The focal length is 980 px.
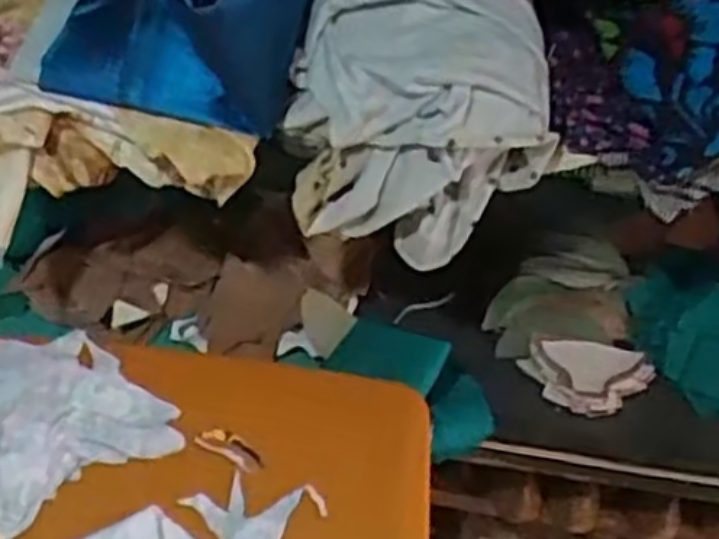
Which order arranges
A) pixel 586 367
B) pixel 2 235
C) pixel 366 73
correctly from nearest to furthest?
pixel 366 73 < pixel 2 235 < pixel 586 367

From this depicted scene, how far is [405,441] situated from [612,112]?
0.282 metres

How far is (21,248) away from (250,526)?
0.432m

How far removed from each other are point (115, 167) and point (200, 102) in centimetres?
10.8

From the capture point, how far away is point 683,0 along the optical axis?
71.4cm

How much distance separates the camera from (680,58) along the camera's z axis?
0.694 m

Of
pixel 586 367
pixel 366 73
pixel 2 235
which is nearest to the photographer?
pixel 366 73

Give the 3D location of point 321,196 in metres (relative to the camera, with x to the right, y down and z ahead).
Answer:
(-0.029, -0.055, 0.731)

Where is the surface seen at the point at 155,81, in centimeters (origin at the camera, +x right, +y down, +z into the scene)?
(-14.7, -13.6, 70.4)

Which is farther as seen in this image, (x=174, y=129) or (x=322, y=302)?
(x=322, y=302)

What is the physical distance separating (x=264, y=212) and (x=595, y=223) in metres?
0.332

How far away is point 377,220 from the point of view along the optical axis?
29.10 inches

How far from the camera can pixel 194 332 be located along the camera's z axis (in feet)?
3.083

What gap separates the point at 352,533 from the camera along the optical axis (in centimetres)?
69.0

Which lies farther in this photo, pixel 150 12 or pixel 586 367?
pixel 586 367

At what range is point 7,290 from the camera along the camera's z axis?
94.0 centimetres

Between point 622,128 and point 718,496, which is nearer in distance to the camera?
point 622,128

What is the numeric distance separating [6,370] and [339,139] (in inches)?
12.50

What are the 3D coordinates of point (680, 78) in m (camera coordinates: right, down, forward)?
(0.227, -0.135, 0.691)

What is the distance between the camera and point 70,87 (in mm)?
702

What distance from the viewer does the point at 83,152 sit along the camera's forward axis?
75.8 centimetres

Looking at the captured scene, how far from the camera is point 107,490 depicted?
2.325 ft

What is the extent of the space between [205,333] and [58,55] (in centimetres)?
33.3
